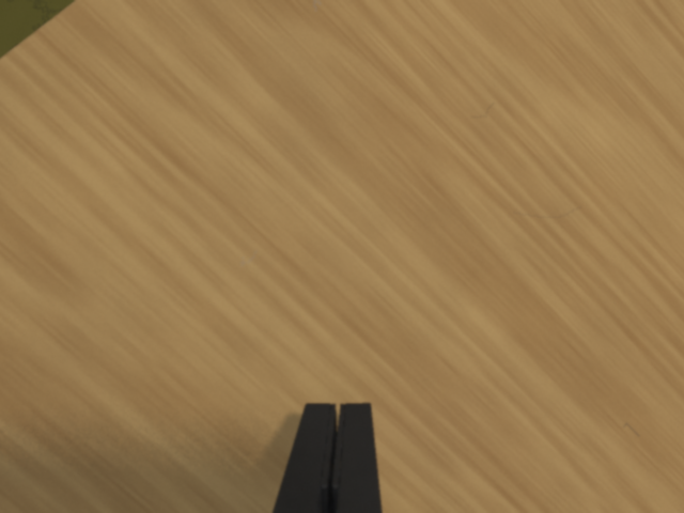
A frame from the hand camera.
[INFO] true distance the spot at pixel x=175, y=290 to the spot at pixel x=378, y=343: 55 millimetres.
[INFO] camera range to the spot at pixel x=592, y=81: 122 millimetres.
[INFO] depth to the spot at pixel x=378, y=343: 111 millimetres.
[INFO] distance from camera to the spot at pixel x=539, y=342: 115 millimetres.
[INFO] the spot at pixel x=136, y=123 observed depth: 108 millimetres.
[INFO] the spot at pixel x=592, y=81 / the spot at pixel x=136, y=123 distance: 135 millimetres.
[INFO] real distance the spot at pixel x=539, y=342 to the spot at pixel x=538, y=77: 81 millimetres.
